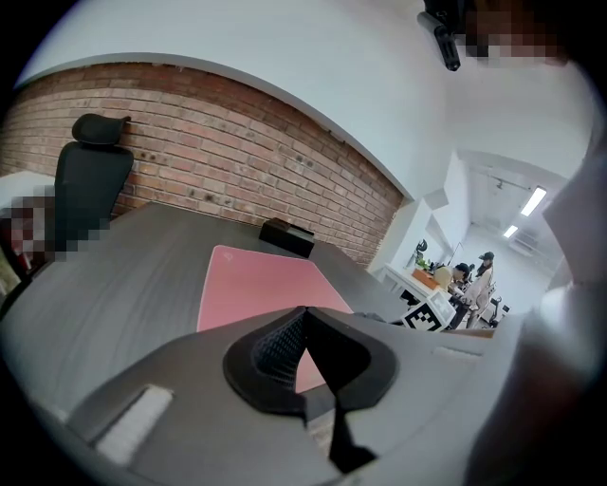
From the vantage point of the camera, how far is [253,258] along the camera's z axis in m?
0.466

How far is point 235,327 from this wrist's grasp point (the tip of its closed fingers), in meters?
0.063

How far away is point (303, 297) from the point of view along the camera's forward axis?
38.3 cm

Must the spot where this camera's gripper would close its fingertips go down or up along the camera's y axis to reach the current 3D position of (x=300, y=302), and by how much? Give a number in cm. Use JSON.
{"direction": "down", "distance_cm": 11.6}

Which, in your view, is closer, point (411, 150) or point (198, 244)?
point (198, 244)

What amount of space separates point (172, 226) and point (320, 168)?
79.1cm

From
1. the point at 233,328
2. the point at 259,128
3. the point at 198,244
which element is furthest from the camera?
the point at 259,128

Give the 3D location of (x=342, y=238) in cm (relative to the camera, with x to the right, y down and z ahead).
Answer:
(30.5, 0.1, 111.3)

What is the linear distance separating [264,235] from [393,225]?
1.281 m

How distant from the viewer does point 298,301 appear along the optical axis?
360 mm

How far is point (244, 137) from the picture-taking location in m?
0.577

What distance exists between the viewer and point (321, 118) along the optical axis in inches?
23.21

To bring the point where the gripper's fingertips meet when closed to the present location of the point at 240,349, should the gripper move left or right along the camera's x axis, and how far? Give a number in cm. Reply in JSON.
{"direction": "left", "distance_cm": 3.5}

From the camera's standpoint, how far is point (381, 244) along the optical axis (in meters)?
1.377

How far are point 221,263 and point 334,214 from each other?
2.604 ft

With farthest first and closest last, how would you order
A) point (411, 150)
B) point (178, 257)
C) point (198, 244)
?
1. point (411, 150)
2. point (198, 244)
3. point (178, 257)

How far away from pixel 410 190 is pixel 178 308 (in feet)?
4.960

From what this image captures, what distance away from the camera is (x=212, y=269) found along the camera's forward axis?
33.2cm

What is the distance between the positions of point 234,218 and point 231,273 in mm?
460

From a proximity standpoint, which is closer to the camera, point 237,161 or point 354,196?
point 237,161

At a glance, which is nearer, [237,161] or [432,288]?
[237,161]

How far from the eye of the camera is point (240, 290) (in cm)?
31.1

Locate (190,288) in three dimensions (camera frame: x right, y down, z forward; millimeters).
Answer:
(-242, 105, 246)

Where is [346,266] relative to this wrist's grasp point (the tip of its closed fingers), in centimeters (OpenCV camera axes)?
(22.3, 9.9, 64.8)

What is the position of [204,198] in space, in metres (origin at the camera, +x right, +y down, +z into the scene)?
(-0.500, -0.199, 0.616)

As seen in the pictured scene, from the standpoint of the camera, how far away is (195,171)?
547mm

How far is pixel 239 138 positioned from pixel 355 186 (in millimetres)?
786
